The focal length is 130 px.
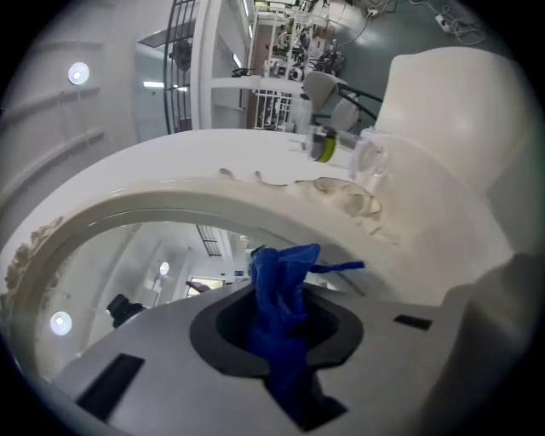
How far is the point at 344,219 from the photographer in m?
0.16

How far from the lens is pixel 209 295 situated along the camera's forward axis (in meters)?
0.07

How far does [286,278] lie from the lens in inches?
3.43

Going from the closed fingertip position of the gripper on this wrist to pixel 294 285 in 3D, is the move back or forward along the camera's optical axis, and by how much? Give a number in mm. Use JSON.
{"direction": "back", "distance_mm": 24}

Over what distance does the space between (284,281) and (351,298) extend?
1.80 inches

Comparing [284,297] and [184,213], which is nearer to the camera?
[284,297]

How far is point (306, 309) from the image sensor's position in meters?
0.08

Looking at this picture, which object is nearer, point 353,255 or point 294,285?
point 294,285

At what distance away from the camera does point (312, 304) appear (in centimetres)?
7.4

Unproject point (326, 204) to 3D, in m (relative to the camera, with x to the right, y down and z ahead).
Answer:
(0.085, -0.020, 0.190)

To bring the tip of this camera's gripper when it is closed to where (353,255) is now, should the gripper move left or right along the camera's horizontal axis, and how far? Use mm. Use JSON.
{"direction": "right", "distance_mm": 84}

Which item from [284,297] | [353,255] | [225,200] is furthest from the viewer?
[225,200]

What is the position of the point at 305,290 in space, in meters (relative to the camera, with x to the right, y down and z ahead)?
(0.024, 0.053, 0.085)

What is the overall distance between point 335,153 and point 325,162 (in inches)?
0.83

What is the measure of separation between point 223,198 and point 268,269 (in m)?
0.12

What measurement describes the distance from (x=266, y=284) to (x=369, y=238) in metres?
0.15

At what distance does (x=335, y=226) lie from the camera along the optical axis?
0.485 ft

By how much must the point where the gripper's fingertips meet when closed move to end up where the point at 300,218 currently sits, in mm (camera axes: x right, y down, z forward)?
(26, -53, 41)

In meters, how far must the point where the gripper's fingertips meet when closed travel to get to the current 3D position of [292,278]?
0.03

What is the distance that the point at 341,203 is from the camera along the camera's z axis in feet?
0.63

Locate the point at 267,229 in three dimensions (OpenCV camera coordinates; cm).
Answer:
(-0.5, 1.6, 17.4)

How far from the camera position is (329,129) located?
0.17m

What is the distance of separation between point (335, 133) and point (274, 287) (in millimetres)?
226

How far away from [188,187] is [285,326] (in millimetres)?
200

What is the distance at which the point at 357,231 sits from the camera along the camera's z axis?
0.15 meters

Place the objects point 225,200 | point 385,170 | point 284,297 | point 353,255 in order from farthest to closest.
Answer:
point 385,170, point 225,200, point 353,255, point 284,297

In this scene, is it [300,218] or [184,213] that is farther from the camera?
[184,213]
